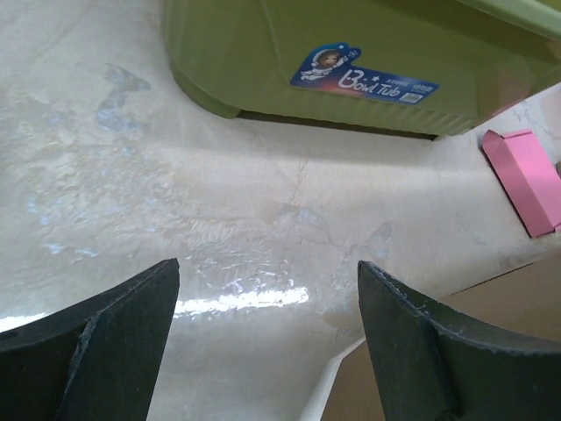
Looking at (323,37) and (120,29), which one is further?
(120,29)

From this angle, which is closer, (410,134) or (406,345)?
(406,345)

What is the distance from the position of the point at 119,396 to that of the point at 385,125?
29.7 cm

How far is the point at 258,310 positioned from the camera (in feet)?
0.766

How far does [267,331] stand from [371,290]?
0.124 metres

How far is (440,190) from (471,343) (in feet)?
1.088

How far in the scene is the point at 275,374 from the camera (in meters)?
0.223

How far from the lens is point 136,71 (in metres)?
0.258

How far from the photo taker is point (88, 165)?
220 millimetres

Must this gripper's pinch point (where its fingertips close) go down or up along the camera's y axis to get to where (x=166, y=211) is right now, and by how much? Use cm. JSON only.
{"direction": "up", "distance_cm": 2.5}

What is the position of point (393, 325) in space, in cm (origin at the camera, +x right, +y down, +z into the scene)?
(3.2, 3.4, 10.3)

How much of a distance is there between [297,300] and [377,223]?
110 millimetres

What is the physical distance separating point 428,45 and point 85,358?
9.28 inches

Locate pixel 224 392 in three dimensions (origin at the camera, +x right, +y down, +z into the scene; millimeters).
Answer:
(-37, 109, 207)

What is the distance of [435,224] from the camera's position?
34.2 centimetres

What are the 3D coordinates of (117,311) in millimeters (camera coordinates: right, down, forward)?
(-46, 27, 93)

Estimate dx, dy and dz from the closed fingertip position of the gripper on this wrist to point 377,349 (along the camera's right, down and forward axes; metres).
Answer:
(0.040, 0.023, -0.029)

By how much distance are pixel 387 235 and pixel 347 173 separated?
0.067 m

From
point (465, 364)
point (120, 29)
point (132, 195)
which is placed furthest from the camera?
point (120, 29)

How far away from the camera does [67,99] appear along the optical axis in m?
0.228

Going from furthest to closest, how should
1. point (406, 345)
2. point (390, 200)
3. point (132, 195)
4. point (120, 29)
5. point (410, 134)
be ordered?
1. point (410, 134)
2. point (390, 200)
3. point (120, 29)
4. point (132, 195)
5. point (406, 345)

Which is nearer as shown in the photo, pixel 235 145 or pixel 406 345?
pixel 406 345

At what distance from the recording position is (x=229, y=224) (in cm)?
24.7

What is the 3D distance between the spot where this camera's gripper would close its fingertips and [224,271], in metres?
0.093

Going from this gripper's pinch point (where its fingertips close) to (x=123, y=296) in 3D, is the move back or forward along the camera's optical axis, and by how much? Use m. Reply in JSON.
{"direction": "back", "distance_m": 0.047}

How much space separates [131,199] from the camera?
0.224 m

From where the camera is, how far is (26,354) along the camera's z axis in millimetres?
61
